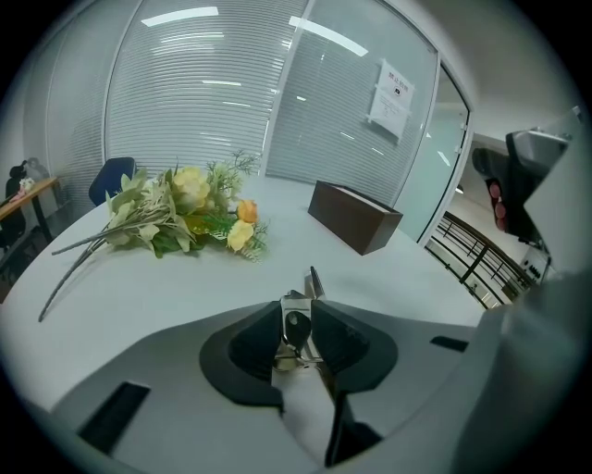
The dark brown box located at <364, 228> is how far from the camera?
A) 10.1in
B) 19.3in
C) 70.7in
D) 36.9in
A
